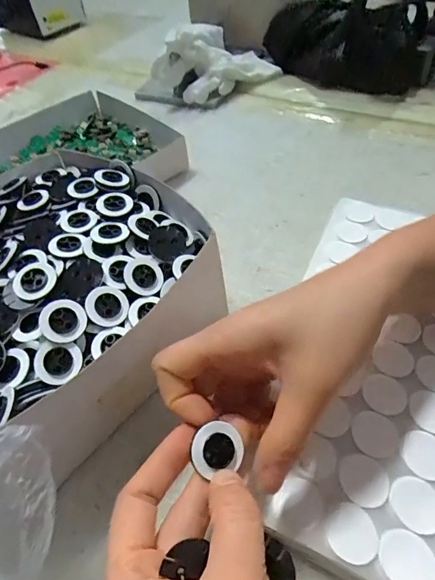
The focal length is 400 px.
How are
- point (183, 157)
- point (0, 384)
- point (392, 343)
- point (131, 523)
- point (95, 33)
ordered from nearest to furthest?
point (131, 523) → point (0, 384) → point (392, 343) → point (183, 157) → point (95, 33)

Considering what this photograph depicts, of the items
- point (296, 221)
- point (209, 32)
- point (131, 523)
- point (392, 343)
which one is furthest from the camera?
point (209, 32)

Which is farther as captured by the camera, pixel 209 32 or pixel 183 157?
pixel 209 32

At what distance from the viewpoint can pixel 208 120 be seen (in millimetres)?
557

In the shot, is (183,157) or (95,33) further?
(95,33)

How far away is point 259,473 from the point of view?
0.191 metres

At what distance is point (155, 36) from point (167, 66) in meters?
0.421

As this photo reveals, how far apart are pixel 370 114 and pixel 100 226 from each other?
1.391ft

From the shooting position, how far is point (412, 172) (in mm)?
452

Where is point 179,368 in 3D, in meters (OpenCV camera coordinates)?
(-0.020, 0.040, 0.205)

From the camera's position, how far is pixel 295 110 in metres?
0.545

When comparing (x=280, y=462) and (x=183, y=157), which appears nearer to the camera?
(x=280, y=462)

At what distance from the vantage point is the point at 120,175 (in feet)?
1.058

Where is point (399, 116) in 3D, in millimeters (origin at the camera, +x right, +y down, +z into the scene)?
(241, -230, 528)

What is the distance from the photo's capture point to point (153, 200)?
12.64 inches

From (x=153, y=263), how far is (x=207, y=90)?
1.292ft

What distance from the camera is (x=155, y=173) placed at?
18.00 inches

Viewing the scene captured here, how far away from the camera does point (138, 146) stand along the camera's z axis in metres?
0.504

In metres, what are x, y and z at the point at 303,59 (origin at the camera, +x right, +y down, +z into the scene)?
(0.152, -0.407, 0.704)

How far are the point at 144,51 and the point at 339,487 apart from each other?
0.986 m

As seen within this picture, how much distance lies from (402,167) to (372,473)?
360mm

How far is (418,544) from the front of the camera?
206 mm

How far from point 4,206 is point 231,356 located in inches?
9.59
